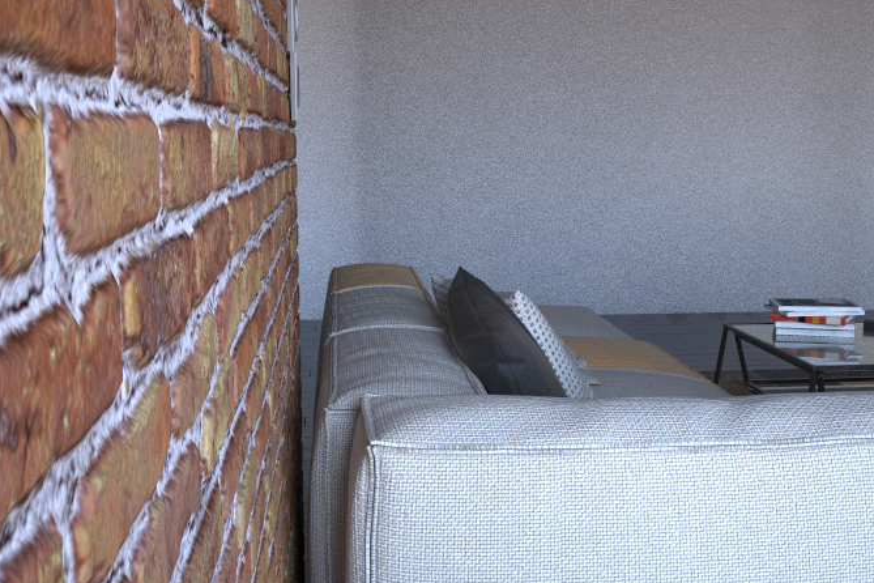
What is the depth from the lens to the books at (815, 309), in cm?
382.4
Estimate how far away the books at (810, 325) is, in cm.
383.2
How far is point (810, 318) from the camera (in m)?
3.796
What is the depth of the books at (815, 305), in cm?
382.1
